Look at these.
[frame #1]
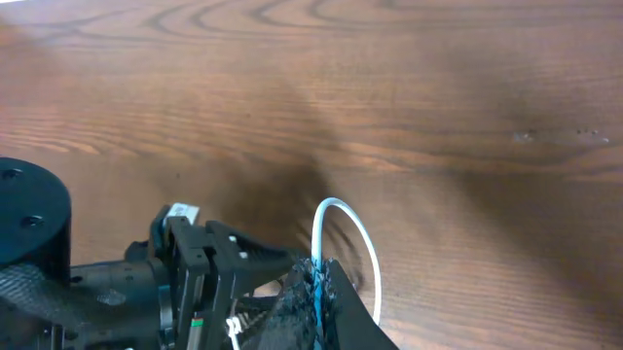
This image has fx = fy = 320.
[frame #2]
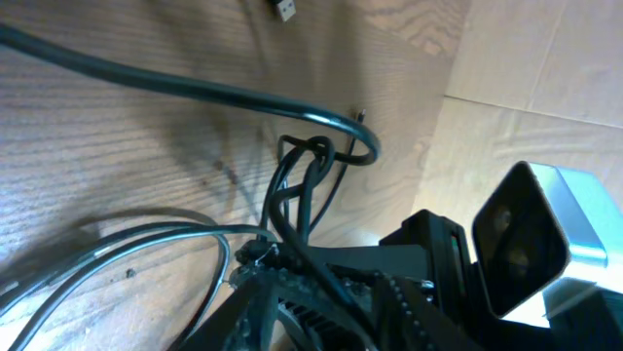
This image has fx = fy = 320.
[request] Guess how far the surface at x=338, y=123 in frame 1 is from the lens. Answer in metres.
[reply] Roughly 0.384 m.
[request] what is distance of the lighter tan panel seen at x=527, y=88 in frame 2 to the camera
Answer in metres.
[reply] The depth is 0.635 m.
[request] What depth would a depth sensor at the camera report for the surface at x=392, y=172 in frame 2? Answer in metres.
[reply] It's 0.549 m away.
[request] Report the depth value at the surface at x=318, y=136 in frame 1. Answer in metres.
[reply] The camera is 0.385 m from the surface at x=318, y=136 in frame 1.
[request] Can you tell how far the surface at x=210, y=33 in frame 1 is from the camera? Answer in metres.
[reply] That's 0.496 m.
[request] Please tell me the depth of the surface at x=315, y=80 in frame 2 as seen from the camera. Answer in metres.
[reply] The camera is 0.259 m from the surface at x=315, y=80 in frame 2.
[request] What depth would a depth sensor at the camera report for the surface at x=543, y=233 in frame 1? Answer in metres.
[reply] I'd estimate 0.292 m.
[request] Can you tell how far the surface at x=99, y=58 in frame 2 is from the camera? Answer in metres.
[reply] Maybe 0.122 m.
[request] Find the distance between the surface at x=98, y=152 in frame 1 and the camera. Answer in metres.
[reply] The camera is 0.468 m from the surface at x=98, y=152 in frame 1.
